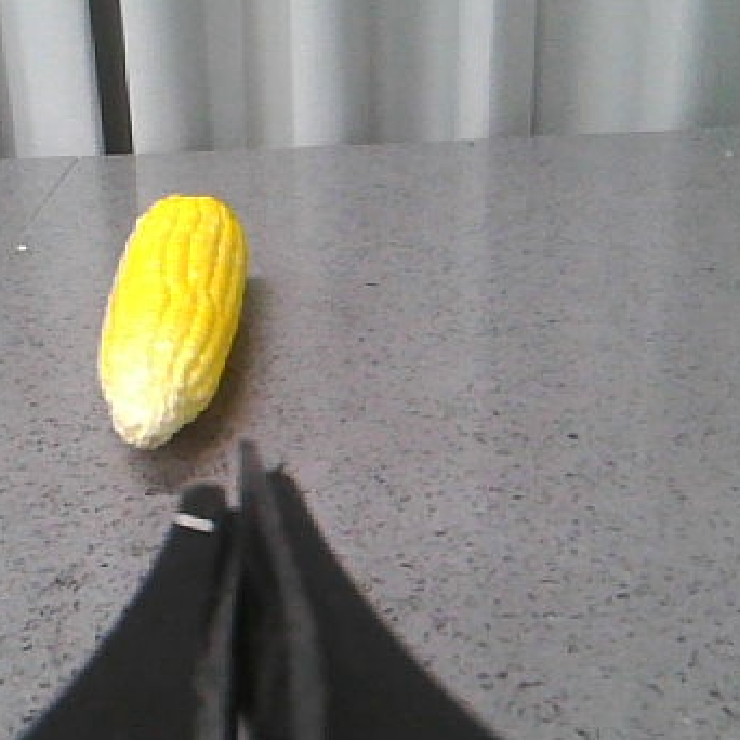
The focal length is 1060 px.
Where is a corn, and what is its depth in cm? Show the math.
Position in the image: (174, 314)
Endpoints: (108, 305), (236, 337)
Span in pixels = sqrt((236 - 108)**2 + (337 - 305)**2) = 132 px
Actual span ~ 4.7 cm
Depth = focal length * actual span / span in pixels = 1060 * 4.7 / 132 = 37.7 cm
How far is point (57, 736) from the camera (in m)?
0.069
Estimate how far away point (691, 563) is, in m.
0.280
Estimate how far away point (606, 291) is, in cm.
46.1
